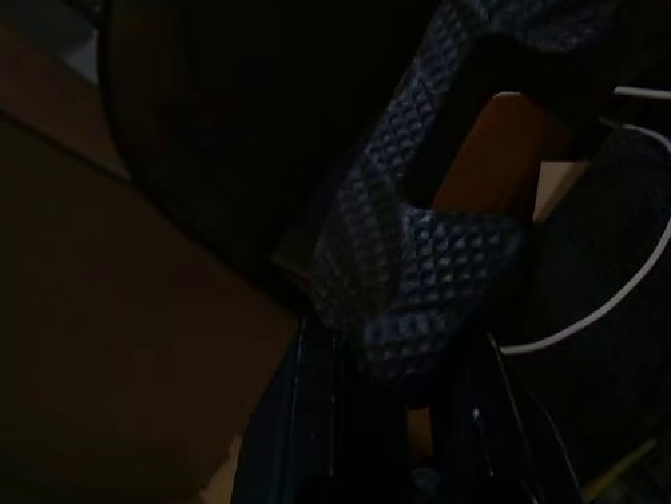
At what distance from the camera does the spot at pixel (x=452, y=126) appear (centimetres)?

Its depth is about 8.0 centimetres.

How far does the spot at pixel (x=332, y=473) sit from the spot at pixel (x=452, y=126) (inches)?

Best guess: 2.0 inches.

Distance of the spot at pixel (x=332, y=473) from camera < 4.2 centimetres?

no

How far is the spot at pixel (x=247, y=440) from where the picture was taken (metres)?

Looks like 0.073 metres.

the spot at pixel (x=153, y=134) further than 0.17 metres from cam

yes

